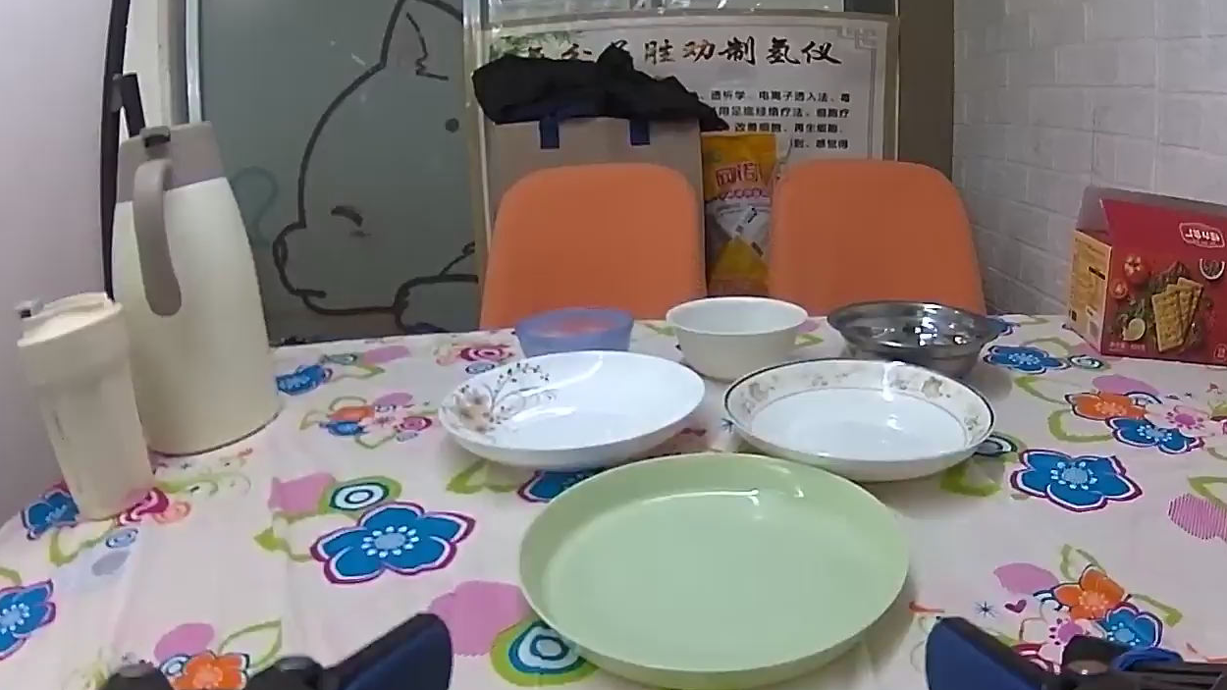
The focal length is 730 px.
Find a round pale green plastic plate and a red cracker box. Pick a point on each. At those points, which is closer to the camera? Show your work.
Round pale green plastic plate: pixel (692, 573), depth: about 35.6 cm
Red cracker box: pixel (1189, 281), depth: about 60.8 cm
Comparison: 35.6 < 60.8
Answer: round pale green plastic plate
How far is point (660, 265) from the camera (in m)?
1.139
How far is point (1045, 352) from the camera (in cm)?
67.0
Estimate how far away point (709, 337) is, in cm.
56.9
